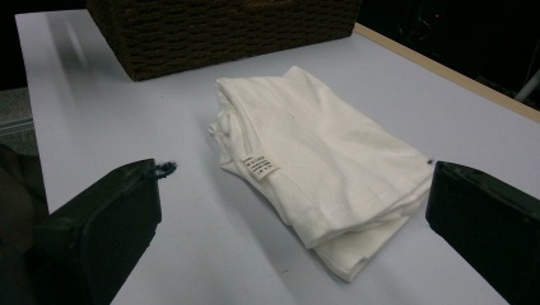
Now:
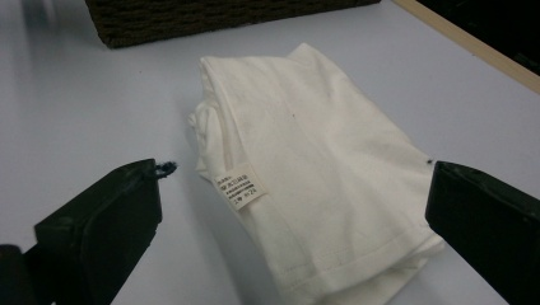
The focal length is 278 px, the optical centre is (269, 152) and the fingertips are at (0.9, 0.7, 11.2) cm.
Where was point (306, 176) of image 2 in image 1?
[308, 155]
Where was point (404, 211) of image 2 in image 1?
[385, 178]
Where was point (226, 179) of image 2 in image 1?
[249, 159]
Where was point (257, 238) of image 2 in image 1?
[277, 198]
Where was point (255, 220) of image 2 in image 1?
[273, 186]
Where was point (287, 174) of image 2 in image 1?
[293, 155]
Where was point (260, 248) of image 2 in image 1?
[279, 205]
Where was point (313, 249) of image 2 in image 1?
[320, 201]
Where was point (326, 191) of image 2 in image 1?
[324, 164]
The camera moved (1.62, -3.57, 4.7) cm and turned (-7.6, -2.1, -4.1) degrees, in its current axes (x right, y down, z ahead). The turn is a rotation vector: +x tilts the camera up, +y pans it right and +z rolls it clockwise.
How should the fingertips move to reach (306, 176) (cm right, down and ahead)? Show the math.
Same point in image 1: (308, 155)
Lens distortion: small
With the camera's turn undone = (308, 155) rotated by (7.6, 2.1, 4.1) degrees = (320, 121)
Shift in y = 121 - 176 = -55 px
Pixels from centre = 121 - 152 = -31 px
Depth = (focal length * move down - pixels from centre * move ahead) / shift = (278 * (-3.57) - (-31) * 4.7) / (-55) = (-992.46 - (-145.7)) / (-55) = -846.76 / (-55) = 15.4 cm
Right of the camera = (x - centre x) * depth / focal length = (306 - 269) * 15.4 / 278 = 2.0 cm
Down from the camera = (y - centre y) * depth / focal length = (176 - 152) * 15.4 / 278 = 1.3 cm
From the fingertips = (right, down, depth) - fingertips = (2.0, 1.3, 15.4) - (0.9, 0.7, 11.2) = (1.1, 0.6, 4.2) cm
Between the fingers? no
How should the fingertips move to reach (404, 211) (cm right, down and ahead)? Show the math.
Same point in image 1: (385, 178)
Lens distortion: small
With the camera's turn undone = (385, 178) rotated by (7.6, 2.1, 4.1) degrees = (396, 150)
Shift in y = 150 - 211 = -61 px
Pixels from centre = 150 - 152 = -2 px
Depth = (focal length * move down - pixels from centre * move ahead) / shift = (278 * (-3.57) - (-2) * 4.7) / (-61) = (-992.46 - (-9.4)) / (-61) = -983.06 / (-61) = 16.1 cm
Right of the camera = (x - centre x) * depth / focal length = (404 - 269) * 16.1 / 278 = 7.8 cm
Down from the camera = (y - centre y) * depth / focal length = (211 - 152) * 16.1 / 278 = 3.4 cm
From the fingertips = (right, down, depth) - fingertips = (7.8, 3.4, 16.1) - (0.9, 0.7, 11.2) = (6.9, 2.7, 4.9) cm
Between the fingers? no
